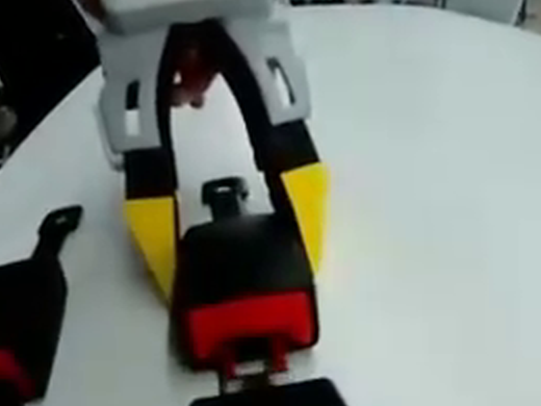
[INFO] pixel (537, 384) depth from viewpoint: 0.132 m.
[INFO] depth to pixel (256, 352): 0.148 m.
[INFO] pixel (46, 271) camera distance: 0.180 m.
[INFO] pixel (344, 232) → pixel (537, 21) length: 6.069 m.
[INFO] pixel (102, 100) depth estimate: 0.182 m.
